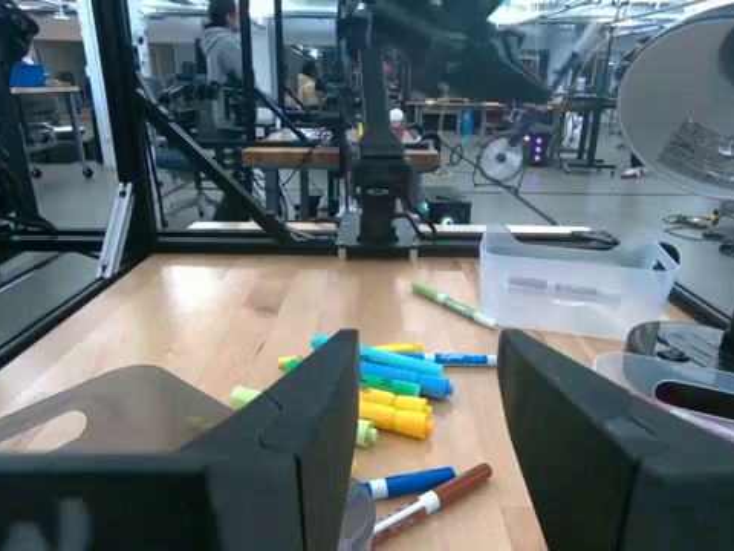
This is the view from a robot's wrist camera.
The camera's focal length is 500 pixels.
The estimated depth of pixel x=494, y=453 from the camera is 14 in.
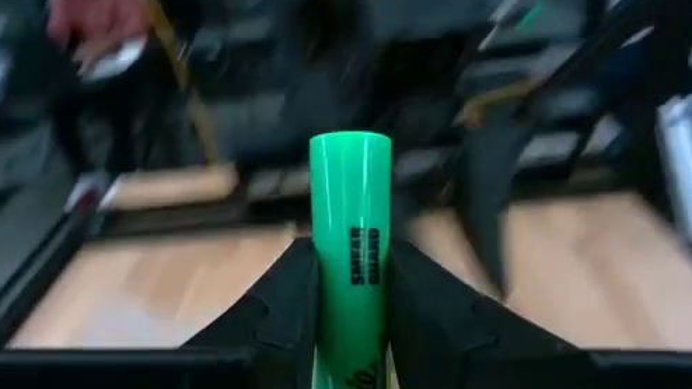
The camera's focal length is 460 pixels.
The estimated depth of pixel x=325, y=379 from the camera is 4 in.
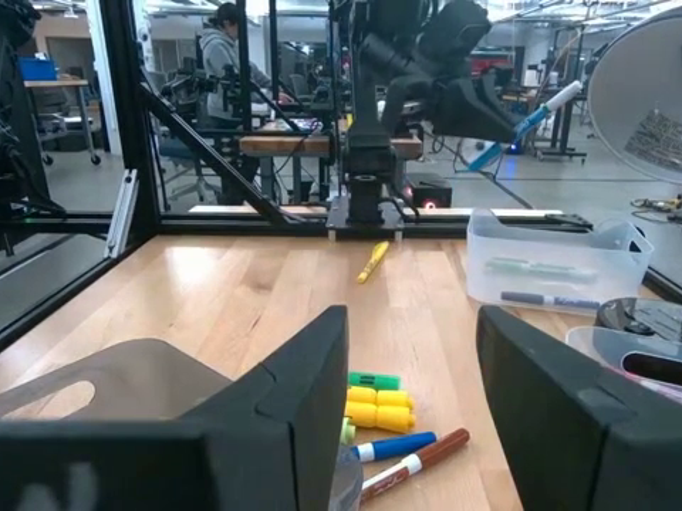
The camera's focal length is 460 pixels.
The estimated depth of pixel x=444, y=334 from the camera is 19 in.
